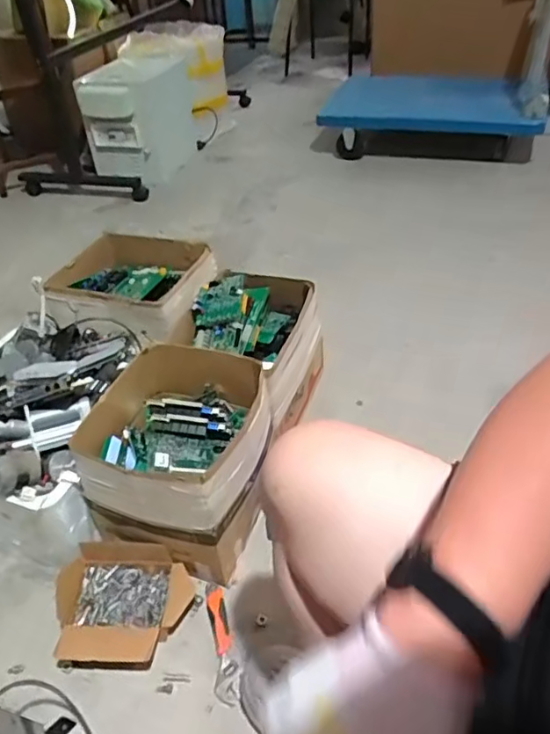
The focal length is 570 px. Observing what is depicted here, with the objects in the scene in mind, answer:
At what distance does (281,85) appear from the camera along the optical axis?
2523mm

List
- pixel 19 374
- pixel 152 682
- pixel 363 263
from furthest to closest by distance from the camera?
pixel 363 263, pixel 19 374, pixel 152 682

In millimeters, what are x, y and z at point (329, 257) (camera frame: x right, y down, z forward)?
(164, -332, 1710)

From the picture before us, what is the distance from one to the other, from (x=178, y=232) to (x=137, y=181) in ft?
0.812

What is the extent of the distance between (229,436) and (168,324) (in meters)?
0.266

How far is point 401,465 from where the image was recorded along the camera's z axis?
54.3 centimetres

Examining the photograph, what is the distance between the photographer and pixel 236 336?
3.644ft

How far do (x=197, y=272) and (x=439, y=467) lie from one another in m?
0.774

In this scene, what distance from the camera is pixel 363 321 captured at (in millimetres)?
1758

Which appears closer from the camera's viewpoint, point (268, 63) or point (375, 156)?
point (375, 156)

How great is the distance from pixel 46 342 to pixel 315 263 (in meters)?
0.870

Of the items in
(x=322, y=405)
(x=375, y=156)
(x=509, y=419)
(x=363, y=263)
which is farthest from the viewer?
(x=375, y=156)

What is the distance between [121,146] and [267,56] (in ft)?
2.892

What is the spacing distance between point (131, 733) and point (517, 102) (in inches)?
79.20

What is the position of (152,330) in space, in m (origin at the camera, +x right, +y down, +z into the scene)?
(-0.236, -0.072, 1.081)

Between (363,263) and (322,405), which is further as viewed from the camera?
(363,263)

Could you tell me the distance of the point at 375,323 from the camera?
1.734 metres

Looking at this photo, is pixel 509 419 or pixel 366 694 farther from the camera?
pixel 509 419

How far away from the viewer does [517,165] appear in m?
1.928

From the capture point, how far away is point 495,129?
1880 millimetres

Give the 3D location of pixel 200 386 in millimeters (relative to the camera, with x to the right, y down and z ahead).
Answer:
(-141, 36, 1074)

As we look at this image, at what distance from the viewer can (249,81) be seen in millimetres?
2484

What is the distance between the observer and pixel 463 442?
1.232 metres
